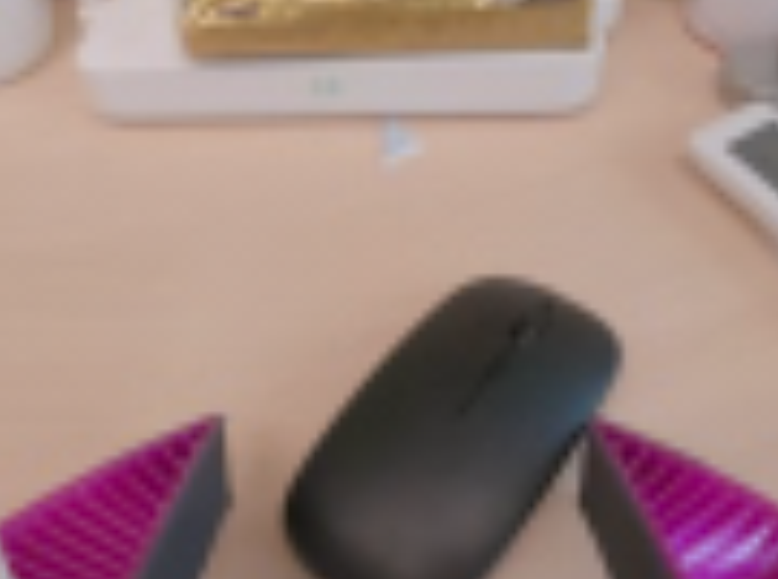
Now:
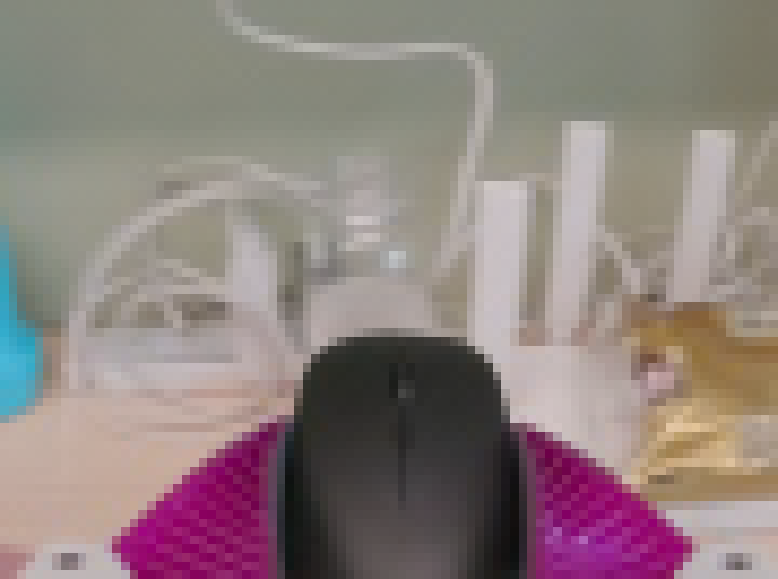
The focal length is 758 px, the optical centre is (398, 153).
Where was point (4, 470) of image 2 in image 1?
out of view
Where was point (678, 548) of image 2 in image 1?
on the gripper
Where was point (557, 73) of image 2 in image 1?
out of view
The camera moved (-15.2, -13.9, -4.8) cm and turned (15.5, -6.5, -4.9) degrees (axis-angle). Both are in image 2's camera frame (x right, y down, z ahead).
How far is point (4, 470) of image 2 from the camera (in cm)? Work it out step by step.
Same point in image 1: out of view, so can't triangulate
Depth ~ 39.7 cm
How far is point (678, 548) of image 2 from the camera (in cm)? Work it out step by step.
Same point in image 1: it moves with the camera, so can't triangulate
Depth ~ 9.9 cm
